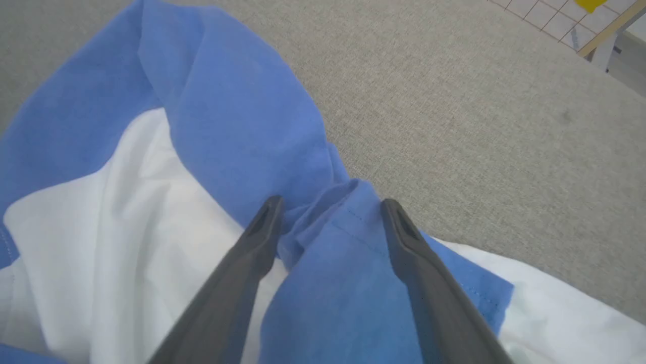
The spot at x=138, y=63 vs the spot at x=493, y=99: is the first one nearer the camera? Reply YES or NO.
YES
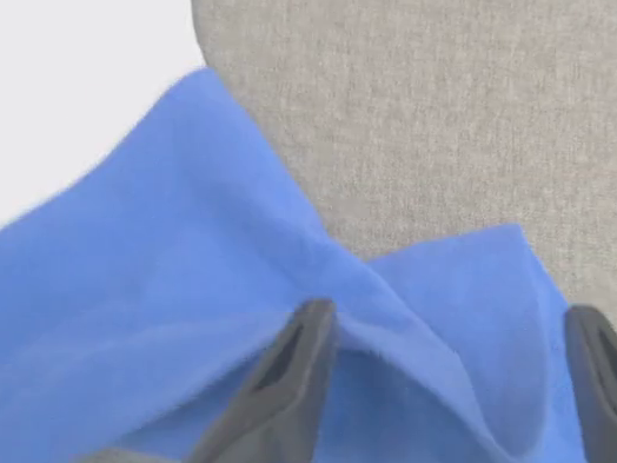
The spot at x=437, y=286 vs the spot at x=453, y=14: is the first one nearer the camera? Reply YES or NO.
YES
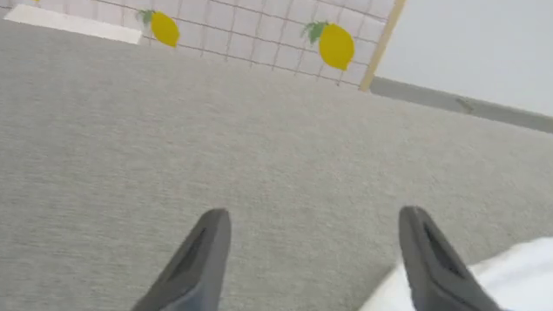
The spot at x=13, y=84 vs the spot at x=5, y=142: is the first one nearer the camera? Reply YES or NO.
NO
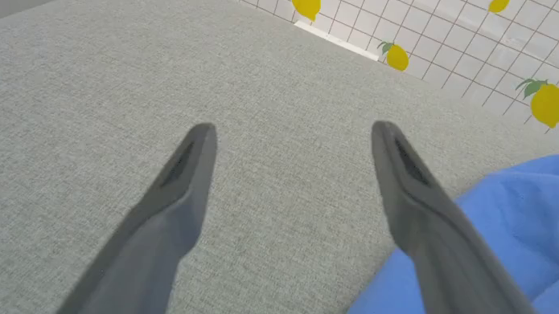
The spot at x=551, y=263 vs the spot at x=421, y=75: is the first one nearer the camera? Reply YES or NO.
YES
